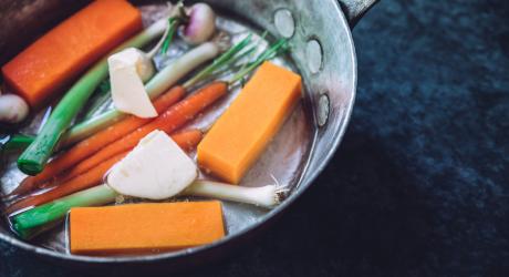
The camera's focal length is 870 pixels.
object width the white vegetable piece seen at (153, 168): 4.0 cm.
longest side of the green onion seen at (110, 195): 16.8 cm.
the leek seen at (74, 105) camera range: 57.6 cm.
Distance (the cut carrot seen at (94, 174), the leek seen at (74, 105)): 5.4 cm.
